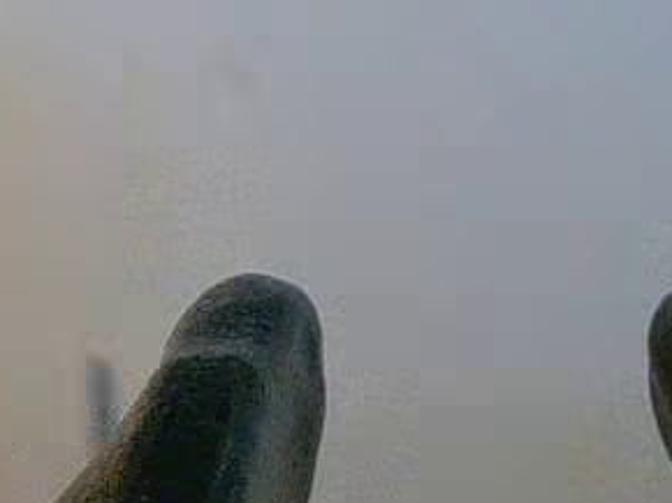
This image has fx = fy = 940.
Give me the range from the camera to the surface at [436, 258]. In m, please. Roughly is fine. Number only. 0.33
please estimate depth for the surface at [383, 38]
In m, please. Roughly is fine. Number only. 0.28
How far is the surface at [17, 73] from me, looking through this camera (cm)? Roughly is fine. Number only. 38
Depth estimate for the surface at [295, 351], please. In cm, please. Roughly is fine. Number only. 9
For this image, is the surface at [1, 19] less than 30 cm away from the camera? No
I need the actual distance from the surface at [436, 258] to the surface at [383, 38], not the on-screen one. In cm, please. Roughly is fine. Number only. 8
